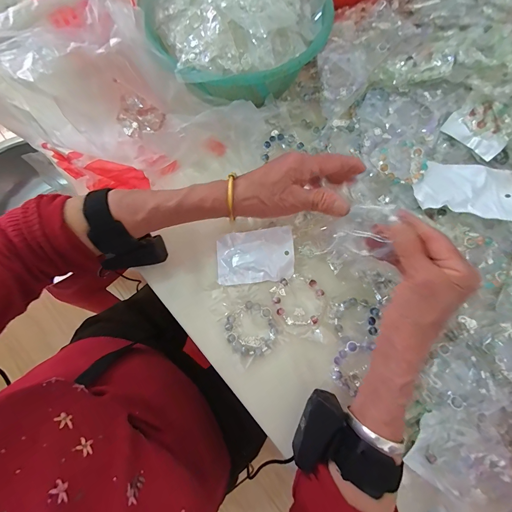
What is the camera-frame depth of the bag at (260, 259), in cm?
34.2
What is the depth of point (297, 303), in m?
0.332
